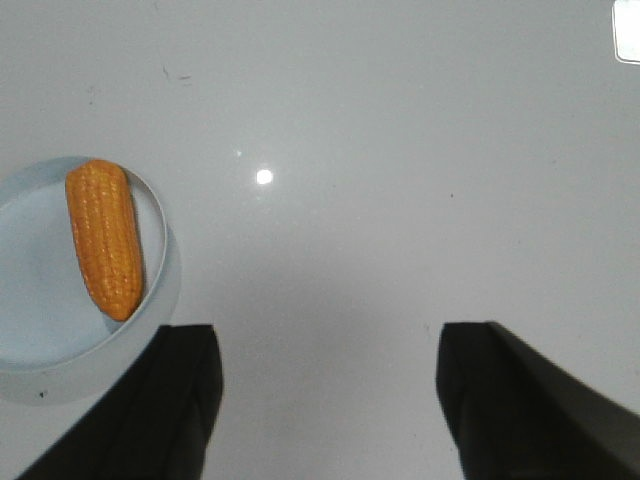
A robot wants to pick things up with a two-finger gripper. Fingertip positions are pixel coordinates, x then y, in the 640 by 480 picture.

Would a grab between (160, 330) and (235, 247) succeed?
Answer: No

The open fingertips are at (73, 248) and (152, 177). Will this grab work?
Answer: Yes

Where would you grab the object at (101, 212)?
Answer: [[73, 261], [180, 256]]

